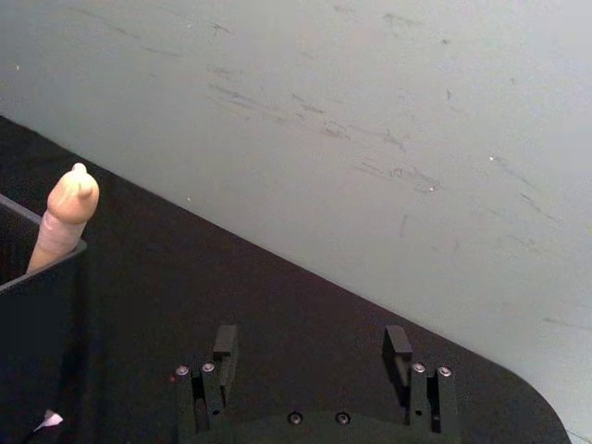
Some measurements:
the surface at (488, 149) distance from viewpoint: 35.3 centimeters
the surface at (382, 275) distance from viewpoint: 43.2 centimeters
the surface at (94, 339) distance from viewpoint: 27.5 centimeters
